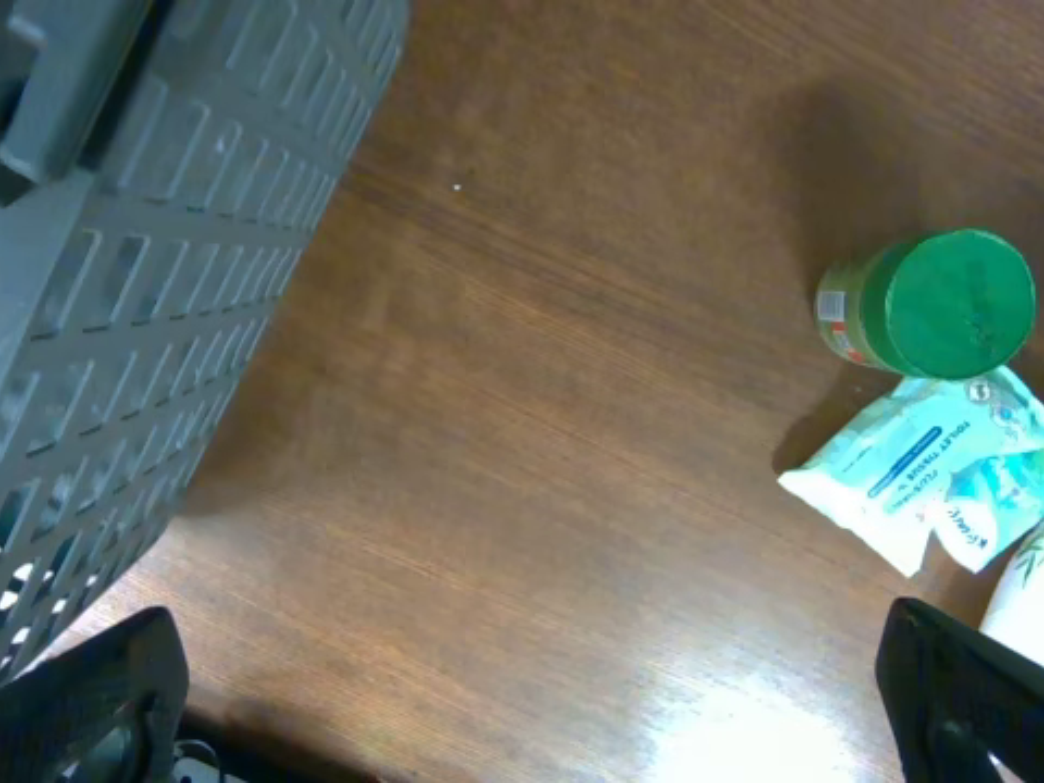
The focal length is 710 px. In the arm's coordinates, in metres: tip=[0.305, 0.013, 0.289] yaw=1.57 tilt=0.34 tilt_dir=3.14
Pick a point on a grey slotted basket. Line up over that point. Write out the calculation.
Grey slotted basket: pixel (96, 316)
Spot straight below the gripper: (535, 393)
Gap right in the picture ≈ -0.114 m
Gap up in the picture ≈ 0.042 m
Picture right, in the arm's axes = (cos(yaw), sin(yaw)) = (cos(1.57), sin(1.57)) = (0.001, 1.000)
Picture up, in the arm's axes = (-sin(yaw), cos(yaw)) = (-1.000, 0.001)
Move = gap right · picture right + gap up · picture up = -0.114 · (0.001, 1.000) + 0.042 · (-1.000, 0.001) = (-0.042, -0.114) m
Goal = tip + move = (0.305, 0.013) + (-0.042, -0.114) = (0.263, -0.101) m
Distance to move = √((-0.042)² + (-0.114)²) = 0.121 m
Lined up to begin with (within 0.02 m)? 0.121 ≥ 0.02, so no
